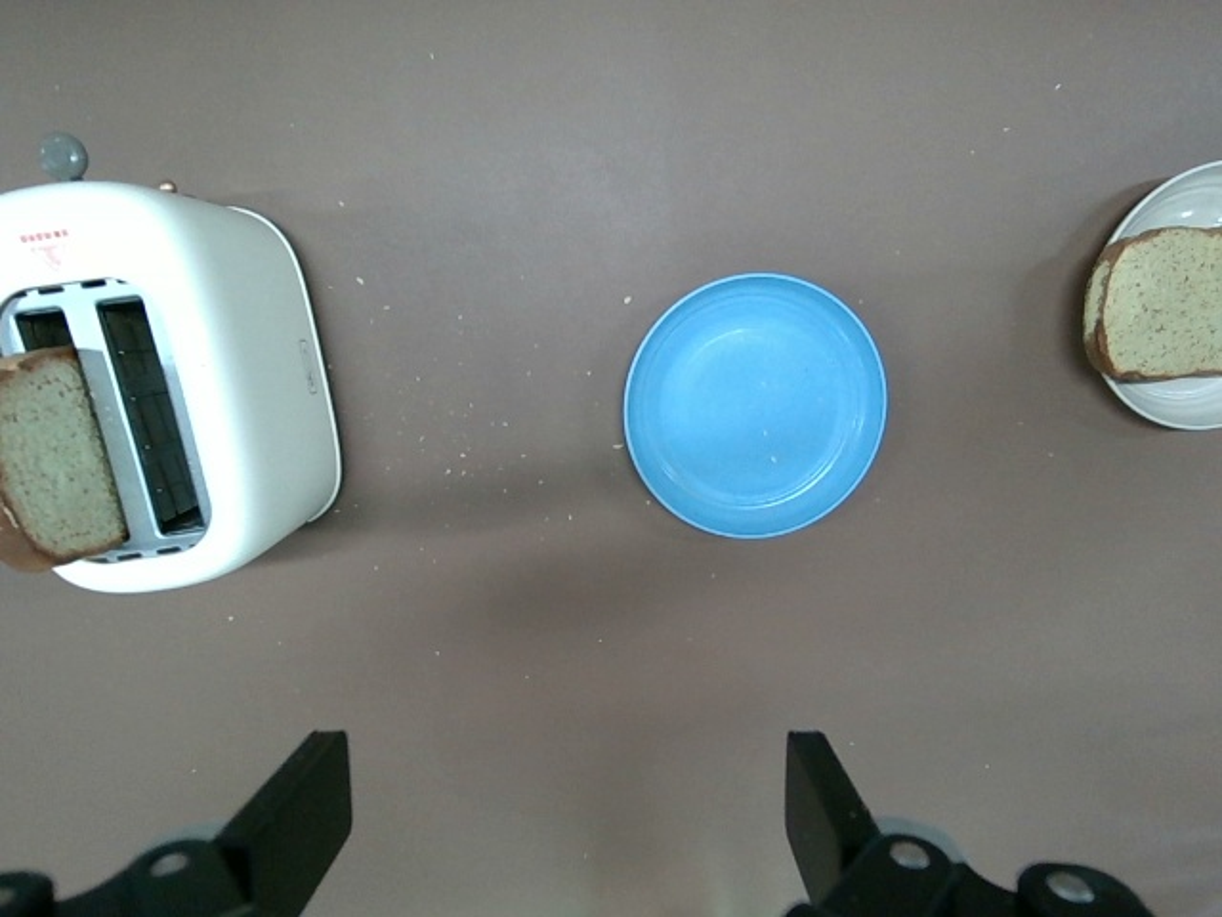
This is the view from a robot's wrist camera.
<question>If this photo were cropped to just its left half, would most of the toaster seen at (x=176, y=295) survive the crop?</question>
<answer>yes</answer>
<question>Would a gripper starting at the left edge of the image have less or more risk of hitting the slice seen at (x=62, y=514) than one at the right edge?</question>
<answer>more</answer>
